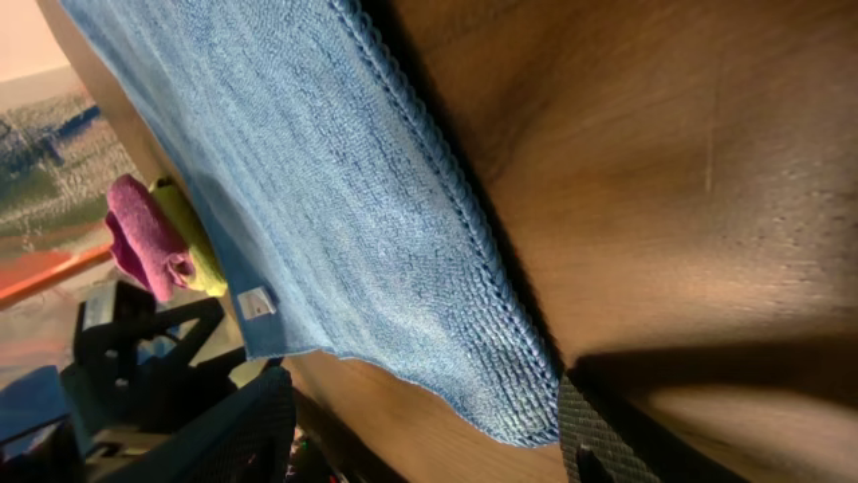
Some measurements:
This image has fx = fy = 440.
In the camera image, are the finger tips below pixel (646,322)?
yes
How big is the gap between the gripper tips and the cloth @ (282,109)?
approximately 3.6 in
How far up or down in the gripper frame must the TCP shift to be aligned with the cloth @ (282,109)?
up 2.1 in
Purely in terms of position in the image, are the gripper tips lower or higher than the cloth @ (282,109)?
lower
